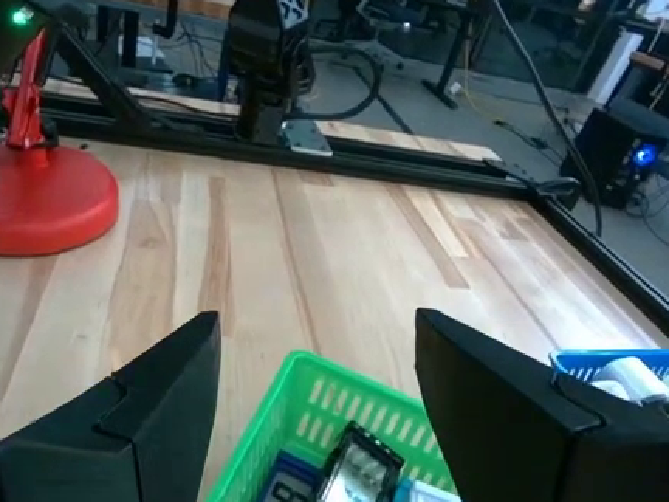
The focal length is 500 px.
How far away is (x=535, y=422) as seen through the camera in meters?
0.07

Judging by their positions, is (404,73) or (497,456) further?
(404,73)

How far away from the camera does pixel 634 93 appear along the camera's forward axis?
141.95 inches

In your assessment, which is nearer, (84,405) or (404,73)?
(84,405)

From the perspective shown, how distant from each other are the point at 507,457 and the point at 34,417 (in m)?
0.26

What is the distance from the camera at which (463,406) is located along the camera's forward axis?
87 mm

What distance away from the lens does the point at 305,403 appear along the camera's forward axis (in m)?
0.27

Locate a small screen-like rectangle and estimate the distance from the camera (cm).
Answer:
(353,476), 24.5 cm

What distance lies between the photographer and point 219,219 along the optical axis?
0.46 meters

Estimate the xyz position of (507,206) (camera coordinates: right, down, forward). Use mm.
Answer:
(215, -56, 661)

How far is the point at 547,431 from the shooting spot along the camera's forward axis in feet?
0.21

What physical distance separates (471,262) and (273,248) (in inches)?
8.00

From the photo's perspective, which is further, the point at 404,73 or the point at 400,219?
the point at 404,73

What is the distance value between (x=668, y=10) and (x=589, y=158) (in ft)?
4.31

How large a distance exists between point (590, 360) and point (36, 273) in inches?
14.71

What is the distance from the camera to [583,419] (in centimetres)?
6.5

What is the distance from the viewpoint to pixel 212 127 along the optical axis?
582 millimetres

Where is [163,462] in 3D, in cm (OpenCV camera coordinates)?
(-2.4, 2.9, 6.8)
